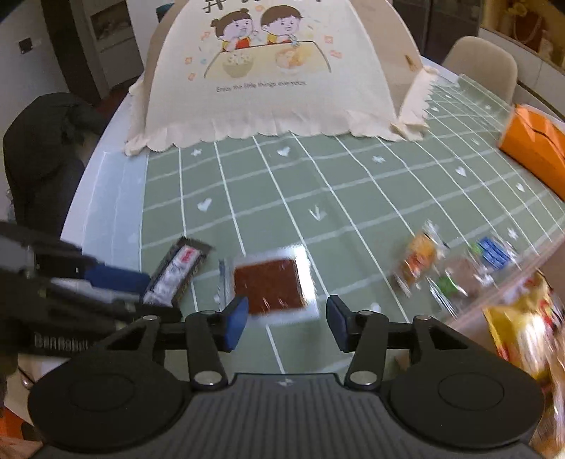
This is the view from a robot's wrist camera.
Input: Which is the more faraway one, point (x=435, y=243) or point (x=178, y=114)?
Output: point (x=178, y=114)
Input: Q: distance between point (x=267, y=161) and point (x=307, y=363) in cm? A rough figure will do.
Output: 21 cm
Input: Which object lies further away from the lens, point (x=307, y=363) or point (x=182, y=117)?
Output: point (x=182, y=117)
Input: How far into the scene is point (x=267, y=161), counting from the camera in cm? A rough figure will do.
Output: 28 cm
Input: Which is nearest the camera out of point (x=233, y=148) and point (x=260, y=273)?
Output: point (x=260, y=273)
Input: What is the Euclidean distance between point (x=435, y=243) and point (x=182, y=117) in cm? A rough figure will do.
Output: 35 cm
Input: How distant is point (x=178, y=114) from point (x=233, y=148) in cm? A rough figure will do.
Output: 11 cm
